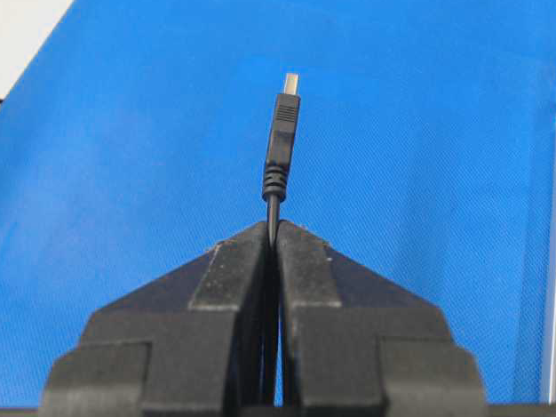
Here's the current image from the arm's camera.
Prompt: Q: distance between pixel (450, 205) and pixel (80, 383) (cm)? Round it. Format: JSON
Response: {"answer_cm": 24}

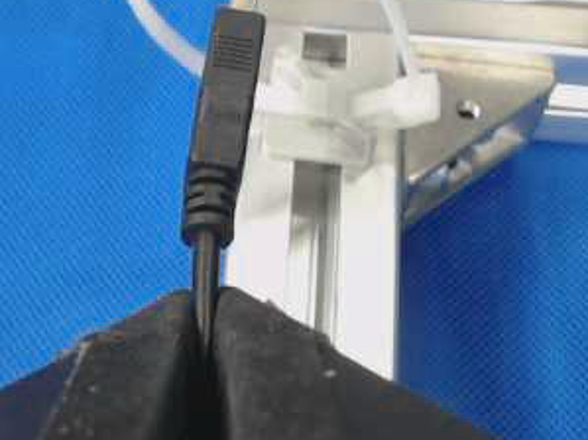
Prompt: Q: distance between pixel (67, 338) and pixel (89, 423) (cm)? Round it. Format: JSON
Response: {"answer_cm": 13}

